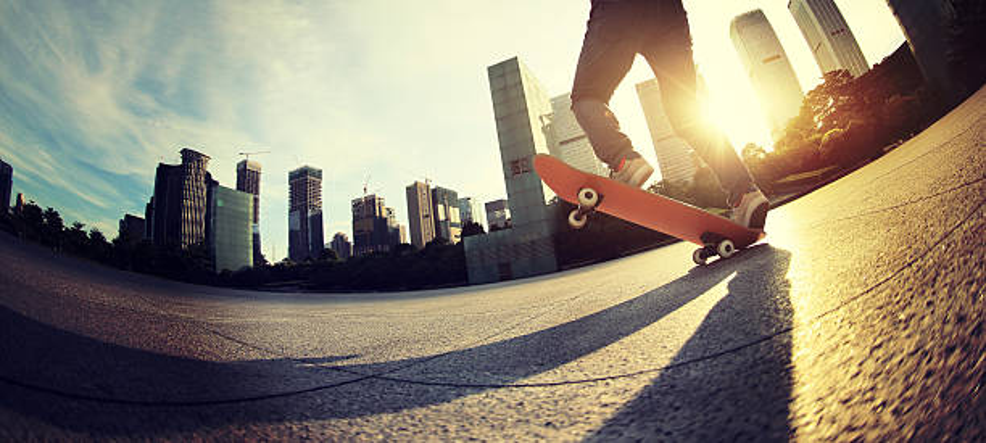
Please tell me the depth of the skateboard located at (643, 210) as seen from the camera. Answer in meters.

1.368 m.

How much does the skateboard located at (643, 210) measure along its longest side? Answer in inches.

29.5 in.

